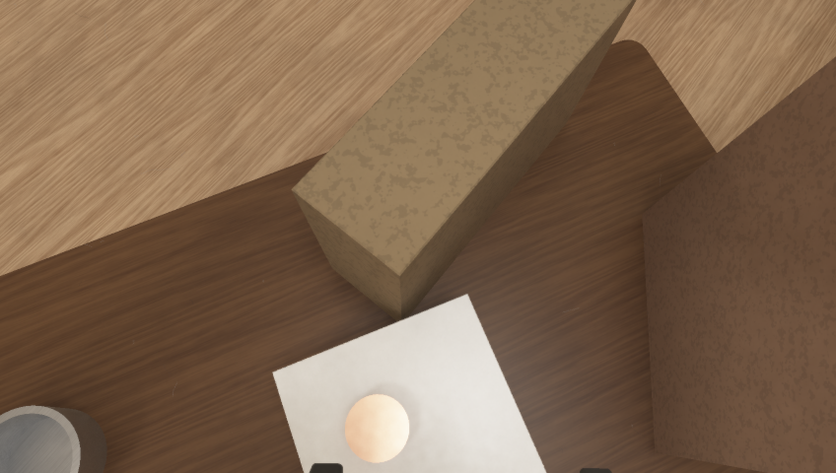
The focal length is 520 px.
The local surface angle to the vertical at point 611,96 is 90 deg.
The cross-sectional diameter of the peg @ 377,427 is 3.2 cm.
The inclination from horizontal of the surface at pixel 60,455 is 0 deg.
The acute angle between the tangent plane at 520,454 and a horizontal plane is 0 deg.
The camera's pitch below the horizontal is 72 deg.
